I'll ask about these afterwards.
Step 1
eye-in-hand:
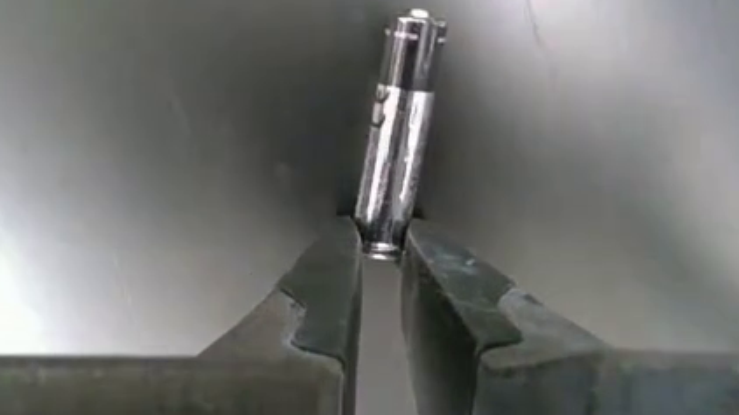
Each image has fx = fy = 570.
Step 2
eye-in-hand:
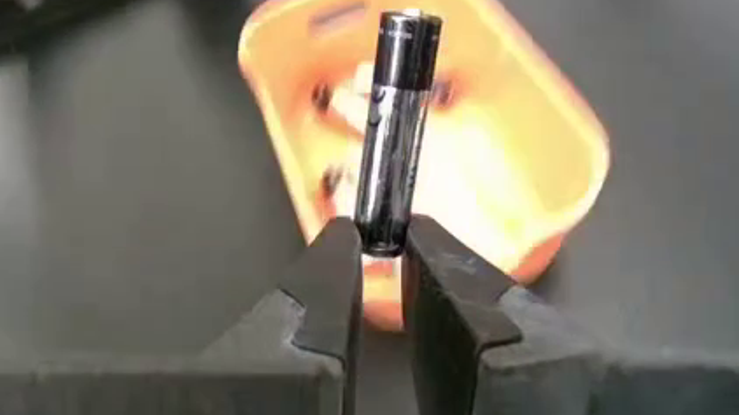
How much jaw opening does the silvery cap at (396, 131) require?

11 millimeters

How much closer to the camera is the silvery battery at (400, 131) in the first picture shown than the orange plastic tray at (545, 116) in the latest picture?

120 millimeters

